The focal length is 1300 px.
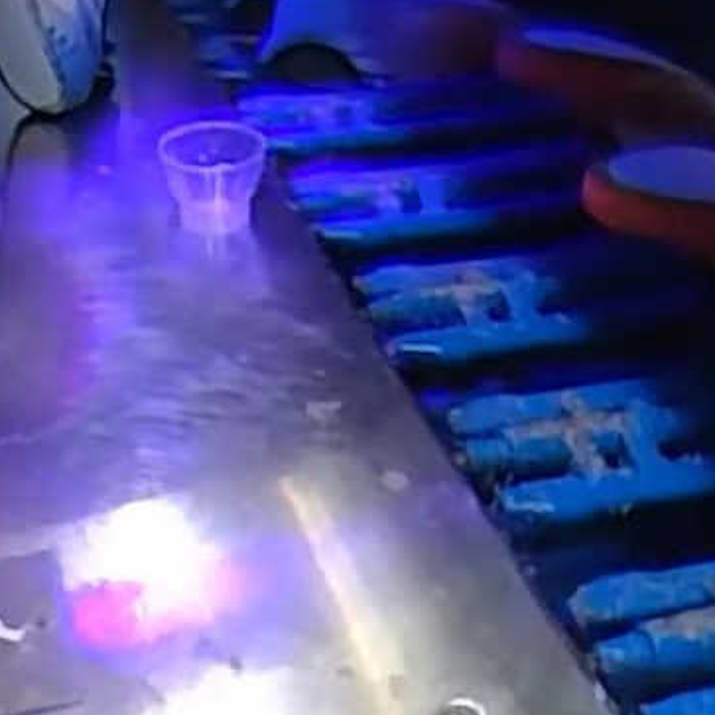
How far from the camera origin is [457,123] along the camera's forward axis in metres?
1.030

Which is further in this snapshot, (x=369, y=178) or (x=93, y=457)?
(x=369, y=178)

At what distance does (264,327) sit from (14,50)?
326 mm

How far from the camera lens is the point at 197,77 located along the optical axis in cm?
110.3

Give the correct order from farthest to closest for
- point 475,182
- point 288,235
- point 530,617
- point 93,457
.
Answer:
point 475,182 → point 288,235 → point 93,457 → point 530,617

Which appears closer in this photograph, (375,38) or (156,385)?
(156,385)

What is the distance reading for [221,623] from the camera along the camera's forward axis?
1.755 feet

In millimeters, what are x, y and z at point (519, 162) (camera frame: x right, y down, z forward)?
(116, -142, 966)

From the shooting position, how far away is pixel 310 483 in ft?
2.012

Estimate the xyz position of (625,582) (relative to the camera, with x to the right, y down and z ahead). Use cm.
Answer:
(12.2, 10.3, 61.5)

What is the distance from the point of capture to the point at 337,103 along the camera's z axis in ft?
3.396

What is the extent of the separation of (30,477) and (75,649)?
0.373 ft

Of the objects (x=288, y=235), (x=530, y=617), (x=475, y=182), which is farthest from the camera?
(x=475, y=182)

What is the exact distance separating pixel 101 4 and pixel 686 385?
0.449 m

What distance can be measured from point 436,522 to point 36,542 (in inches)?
7.03

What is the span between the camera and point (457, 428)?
704 mm

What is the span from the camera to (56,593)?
1.739 feet

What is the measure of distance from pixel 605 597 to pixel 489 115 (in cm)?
50.9

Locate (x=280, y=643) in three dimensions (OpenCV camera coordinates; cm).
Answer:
(-3.1, 11.6, 52.9)

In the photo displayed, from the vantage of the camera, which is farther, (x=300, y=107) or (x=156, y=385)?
(x=300, y=107)

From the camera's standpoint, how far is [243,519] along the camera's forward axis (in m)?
0.591

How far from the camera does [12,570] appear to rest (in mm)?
543

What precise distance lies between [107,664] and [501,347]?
36.7 cm
